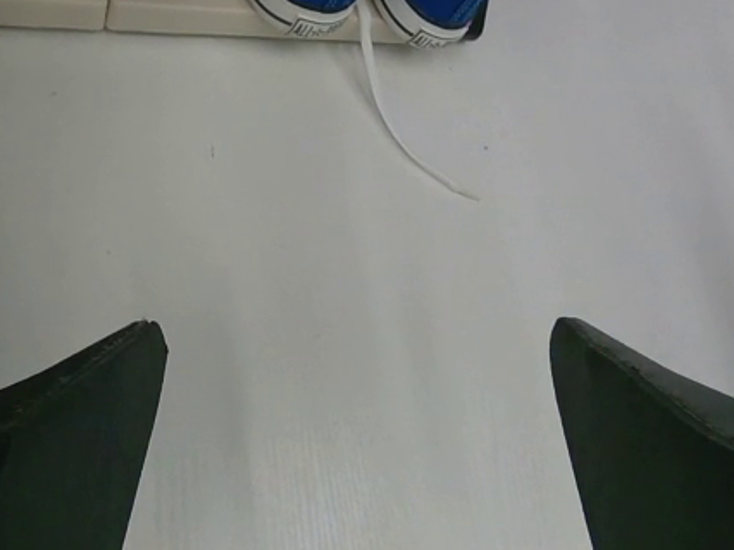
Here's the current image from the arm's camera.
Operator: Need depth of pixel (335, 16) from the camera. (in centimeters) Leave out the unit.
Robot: 37.6
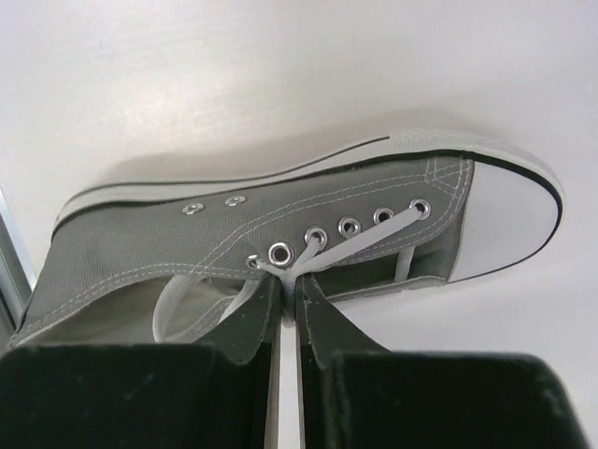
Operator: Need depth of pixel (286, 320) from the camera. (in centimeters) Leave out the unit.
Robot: 13.3
